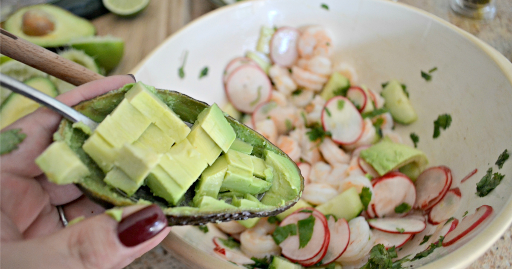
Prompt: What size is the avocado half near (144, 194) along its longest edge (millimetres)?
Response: around 102 mm

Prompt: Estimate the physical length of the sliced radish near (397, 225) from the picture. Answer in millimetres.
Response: My estimate is 30 mm.

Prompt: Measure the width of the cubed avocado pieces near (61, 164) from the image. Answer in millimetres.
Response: About 17 mm across.

